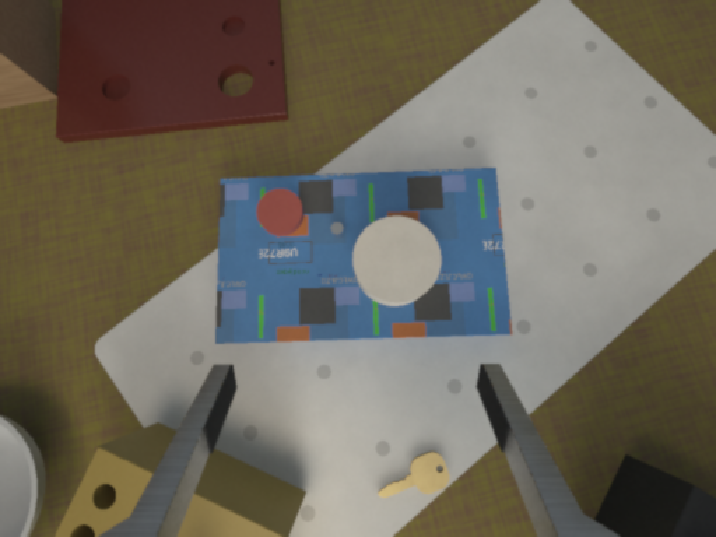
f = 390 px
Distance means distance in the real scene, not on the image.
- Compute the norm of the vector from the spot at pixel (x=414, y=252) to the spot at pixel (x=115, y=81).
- 24 cm.
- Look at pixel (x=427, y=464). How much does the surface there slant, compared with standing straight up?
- 90 degrees.
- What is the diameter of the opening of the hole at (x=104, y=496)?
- 1 cm.
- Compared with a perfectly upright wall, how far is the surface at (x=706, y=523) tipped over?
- 90 degrees.
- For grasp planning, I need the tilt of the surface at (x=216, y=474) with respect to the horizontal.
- 90 degrees.
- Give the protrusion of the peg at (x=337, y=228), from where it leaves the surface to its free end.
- 1 cm.
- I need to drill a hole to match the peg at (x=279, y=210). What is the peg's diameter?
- 3 cm.
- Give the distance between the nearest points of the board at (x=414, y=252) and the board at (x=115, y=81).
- 4 cm.
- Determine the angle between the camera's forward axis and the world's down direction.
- 10 degrees.
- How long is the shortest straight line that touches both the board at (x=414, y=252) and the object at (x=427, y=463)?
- 7 cm.
